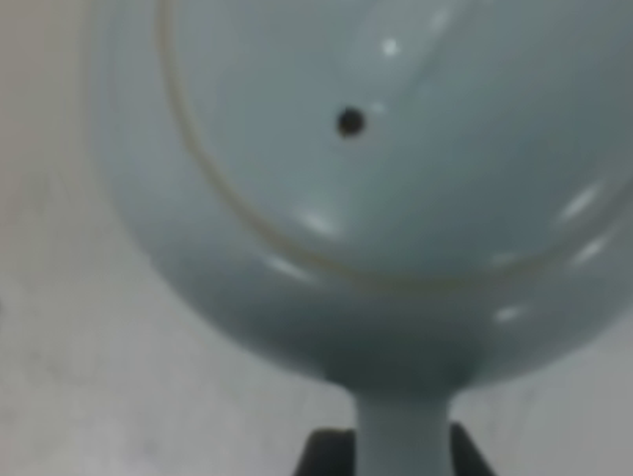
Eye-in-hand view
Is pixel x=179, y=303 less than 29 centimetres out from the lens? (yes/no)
yes
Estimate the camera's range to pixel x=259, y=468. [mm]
174 millimetres
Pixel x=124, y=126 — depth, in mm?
158 millimetres
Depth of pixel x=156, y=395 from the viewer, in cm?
17.4 centimetres
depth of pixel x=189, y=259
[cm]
16.0 centimetres
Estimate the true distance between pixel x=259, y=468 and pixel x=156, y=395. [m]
0.023 metres
